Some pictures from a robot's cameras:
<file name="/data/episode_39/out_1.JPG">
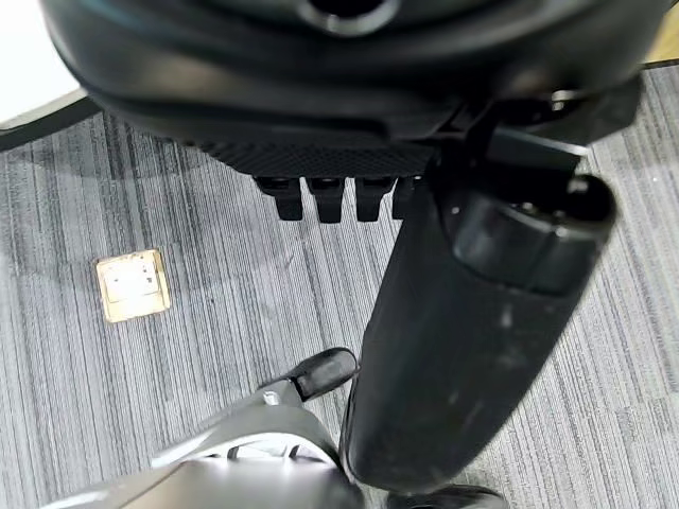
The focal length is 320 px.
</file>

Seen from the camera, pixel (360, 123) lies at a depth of 0.054 metres.
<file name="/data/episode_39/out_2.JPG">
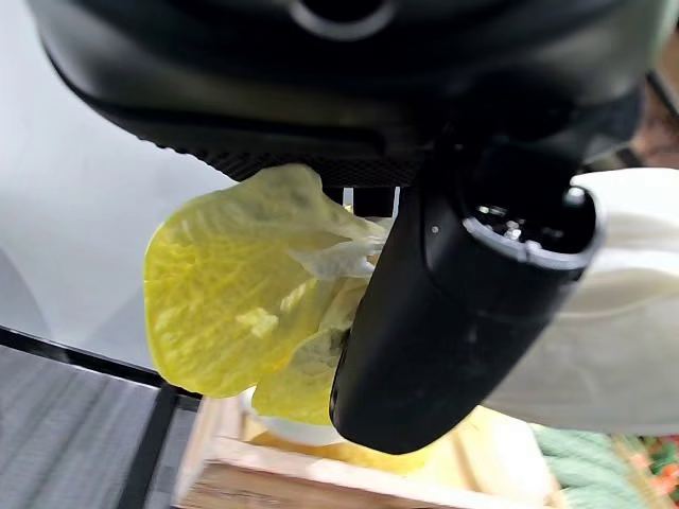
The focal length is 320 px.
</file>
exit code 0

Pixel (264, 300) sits 0.093 metres from the camera.
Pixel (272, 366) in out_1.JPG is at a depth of 0.593 metres.
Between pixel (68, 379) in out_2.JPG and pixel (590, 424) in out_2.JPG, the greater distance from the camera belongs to pixel (68, 379) in out_2.JPG.
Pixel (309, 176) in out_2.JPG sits 0.081 metres from the camera.
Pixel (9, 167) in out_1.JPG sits 0.613 metres from the camera.
